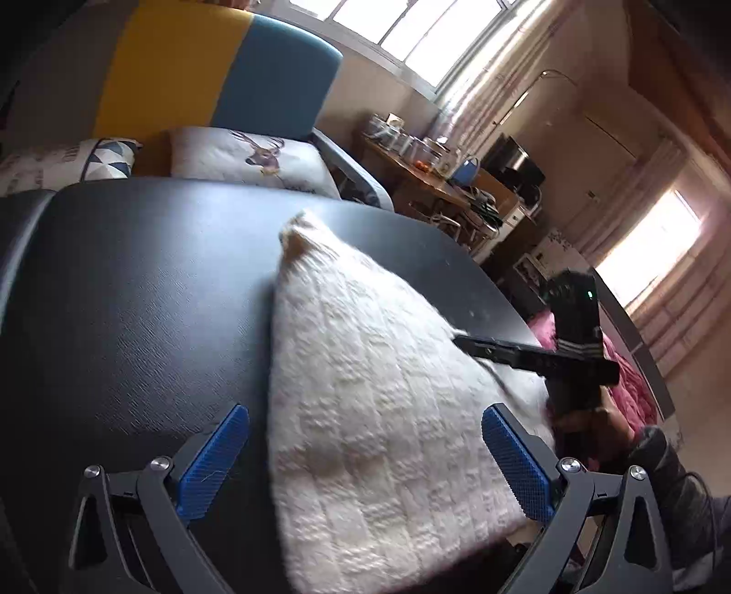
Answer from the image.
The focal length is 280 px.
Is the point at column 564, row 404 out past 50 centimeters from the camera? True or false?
False

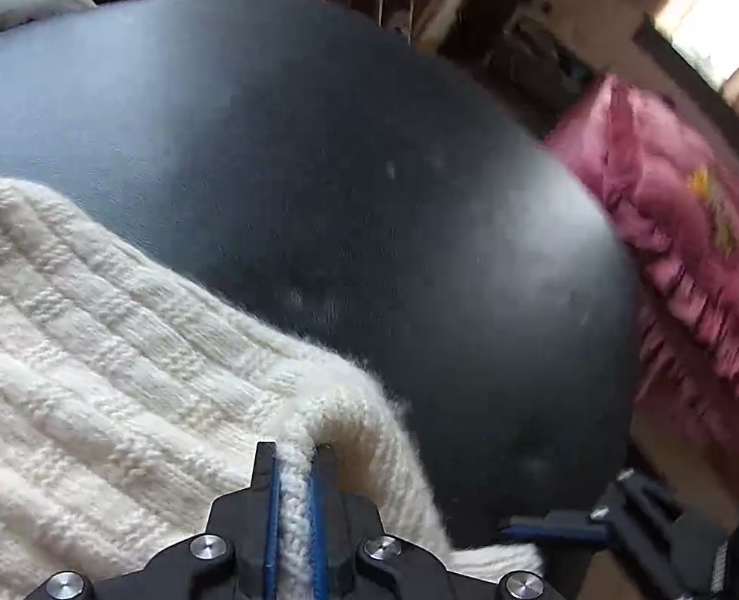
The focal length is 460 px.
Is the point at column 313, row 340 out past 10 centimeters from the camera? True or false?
True

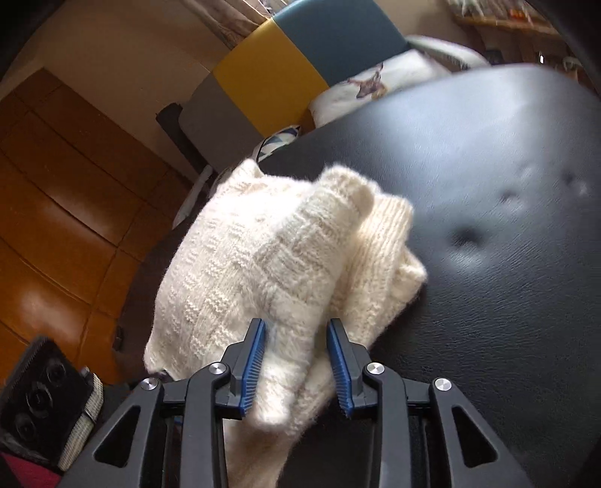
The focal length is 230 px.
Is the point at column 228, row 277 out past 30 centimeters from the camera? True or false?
False

